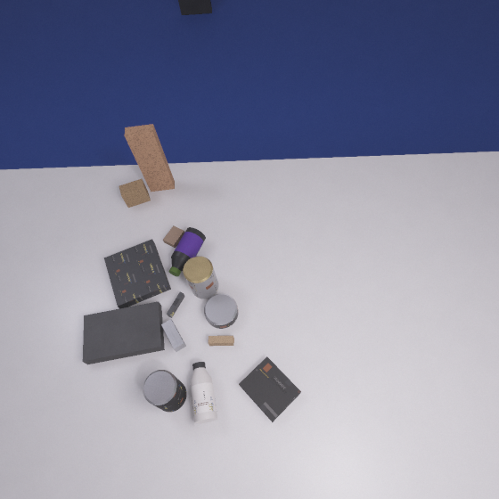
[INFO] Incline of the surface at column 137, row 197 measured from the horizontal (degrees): 90
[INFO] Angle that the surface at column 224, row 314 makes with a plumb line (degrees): 90
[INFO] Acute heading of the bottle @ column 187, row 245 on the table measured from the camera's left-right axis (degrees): 67
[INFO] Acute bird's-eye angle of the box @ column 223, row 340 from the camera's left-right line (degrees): 1
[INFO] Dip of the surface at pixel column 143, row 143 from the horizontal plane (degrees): 90
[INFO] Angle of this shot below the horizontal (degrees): 61
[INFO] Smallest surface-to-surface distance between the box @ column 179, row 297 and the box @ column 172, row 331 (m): 0.012
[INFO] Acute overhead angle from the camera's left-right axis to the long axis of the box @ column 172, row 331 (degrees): 59
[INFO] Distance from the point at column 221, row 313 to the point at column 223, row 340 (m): 0.068
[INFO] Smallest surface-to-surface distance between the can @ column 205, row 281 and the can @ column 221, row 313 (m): 0.011
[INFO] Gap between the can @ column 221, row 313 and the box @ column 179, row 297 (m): 0.071
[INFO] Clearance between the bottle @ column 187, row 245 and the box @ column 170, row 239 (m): 0.016
